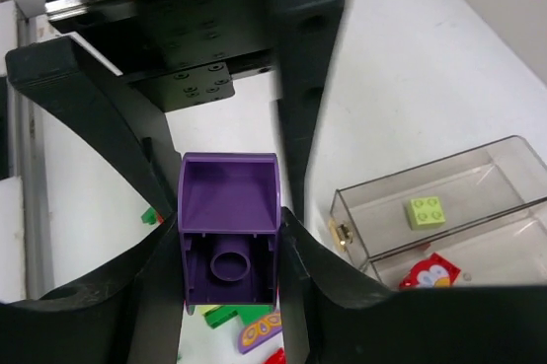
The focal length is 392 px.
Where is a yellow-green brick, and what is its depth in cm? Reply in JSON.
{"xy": [425, 212], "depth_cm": 44.1}
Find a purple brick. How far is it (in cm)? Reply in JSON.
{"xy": [227, 225], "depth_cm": 12.4}
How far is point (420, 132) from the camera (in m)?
0.517
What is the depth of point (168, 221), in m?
0.127
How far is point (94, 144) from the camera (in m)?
0.141
